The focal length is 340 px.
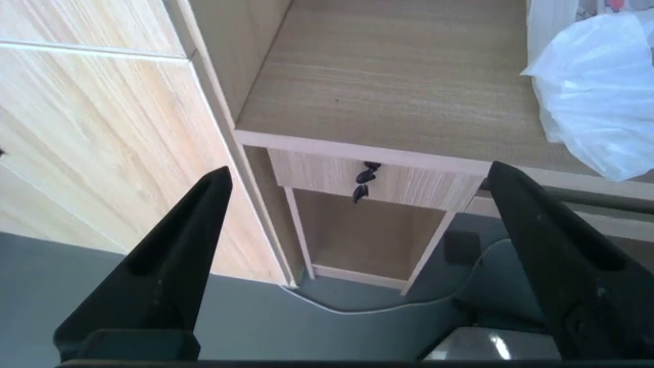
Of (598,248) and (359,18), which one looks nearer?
(598,248)

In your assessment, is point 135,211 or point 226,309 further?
point 226,309

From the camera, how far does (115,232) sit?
0.800m

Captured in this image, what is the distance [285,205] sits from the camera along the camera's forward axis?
70.2 centimetres

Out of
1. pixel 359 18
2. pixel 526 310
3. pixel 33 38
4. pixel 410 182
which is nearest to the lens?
pixel 33 38

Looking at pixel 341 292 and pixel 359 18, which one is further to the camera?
pixel 341 292

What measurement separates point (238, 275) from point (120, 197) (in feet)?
1.415

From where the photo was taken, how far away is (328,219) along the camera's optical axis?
40.15 inches

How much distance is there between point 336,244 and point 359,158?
595mm

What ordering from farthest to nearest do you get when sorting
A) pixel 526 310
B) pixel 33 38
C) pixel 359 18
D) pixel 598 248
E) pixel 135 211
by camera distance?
pixel 526 310 > pixel 135 211 > pixel 359 18 > pixel 33 38 > pixel 598 248

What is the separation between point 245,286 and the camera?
105.7cm

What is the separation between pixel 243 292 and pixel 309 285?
0.209 meters

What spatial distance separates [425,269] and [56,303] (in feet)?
3.895

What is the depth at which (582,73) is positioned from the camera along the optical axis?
0.320 m

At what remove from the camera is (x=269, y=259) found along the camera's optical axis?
2.605ft

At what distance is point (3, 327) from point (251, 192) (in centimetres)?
107.2

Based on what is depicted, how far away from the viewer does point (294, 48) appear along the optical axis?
1.652 feet

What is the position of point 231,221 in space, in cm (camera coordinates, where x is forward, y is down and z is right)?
(63.7, 6.3, -18.4)

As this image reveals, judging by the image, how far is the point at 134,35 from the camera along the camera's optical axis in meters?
0.305

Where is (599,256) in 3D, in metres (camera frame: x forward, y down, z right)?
(0.086, 0.018, 0.072)

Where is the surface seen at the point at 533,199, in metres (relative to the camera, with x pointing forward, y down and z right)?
(0.102, 0.003, 0.065)

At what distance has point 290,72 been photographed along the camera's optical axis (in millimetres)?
477

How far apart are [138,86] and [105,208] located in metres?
0.429
